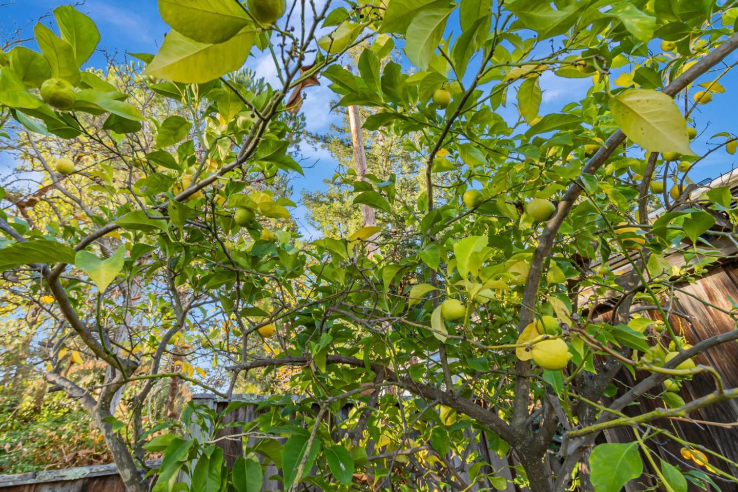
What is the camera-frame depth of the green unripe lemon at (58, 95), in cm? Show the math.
Edge pixels: (40, 93), (76, 93)
Real span across the view: about 5.1 cm
Span in pixels = 76 - 40 = 36 px
Focal length: about 350 px
Depth = focal length * real span / span in pixels = 350 * 5.1 / 36 = 49.6 cm
